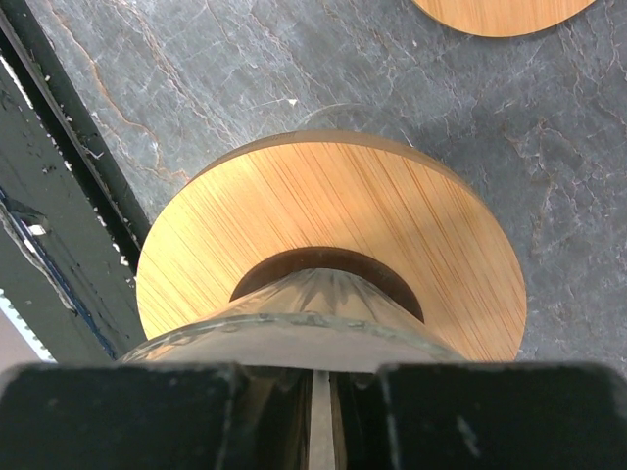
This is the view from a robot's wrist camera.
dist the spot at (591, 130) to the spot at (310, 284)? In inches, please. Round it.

8

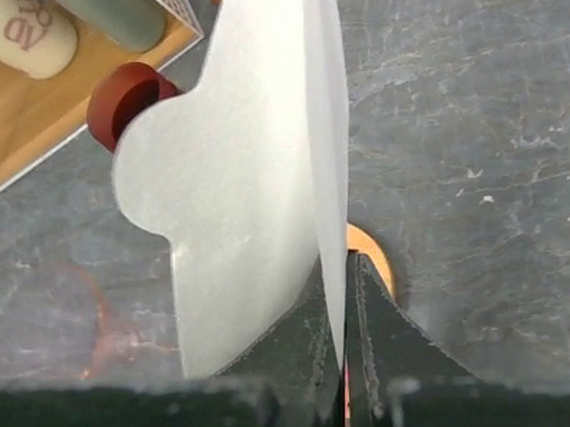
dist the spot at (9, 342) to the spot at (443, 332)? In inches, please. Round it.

18

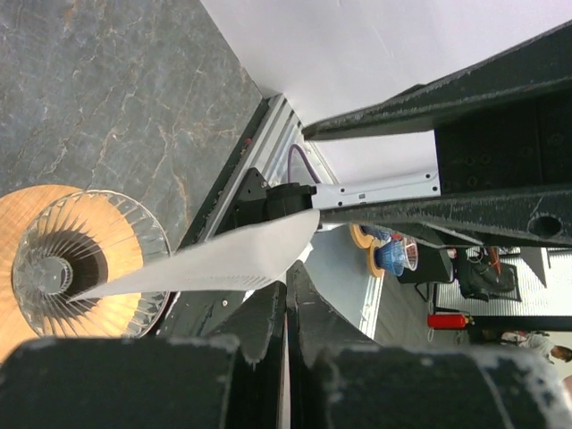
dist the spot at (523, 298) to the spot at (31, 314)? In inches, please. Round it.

177

